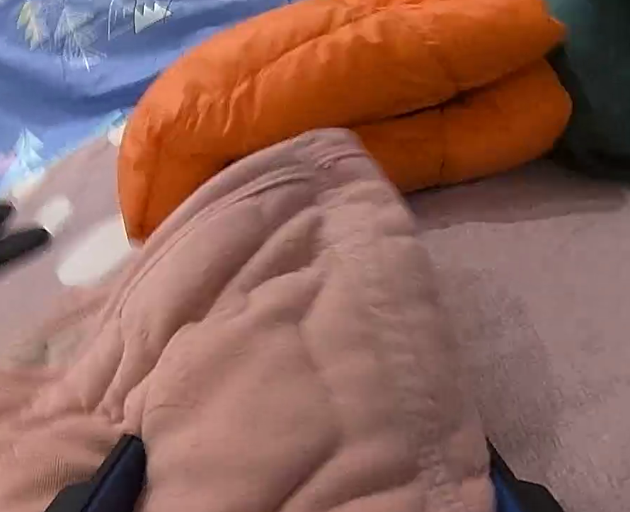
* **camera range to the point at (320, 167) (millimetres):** 132
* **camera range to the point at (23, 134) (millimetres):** 814
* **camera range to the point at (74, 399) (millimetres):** 126
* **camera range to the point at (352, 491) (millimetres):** 78
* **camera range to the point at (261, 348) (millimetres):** 100
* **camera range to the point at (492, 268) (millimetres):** 161
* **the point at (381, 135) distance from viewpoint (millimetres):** 195
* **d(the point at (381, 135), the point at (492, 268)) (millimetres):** 78
